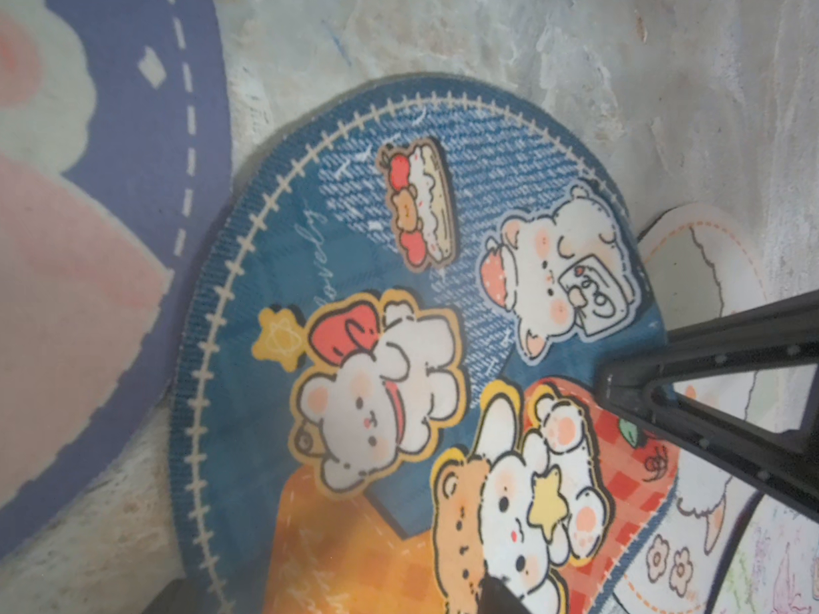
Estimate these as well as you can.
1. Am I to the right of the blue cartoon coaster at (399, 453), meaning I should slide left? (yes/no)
No
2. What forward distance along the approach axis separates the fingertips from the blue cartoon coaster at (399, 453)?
0.030 m
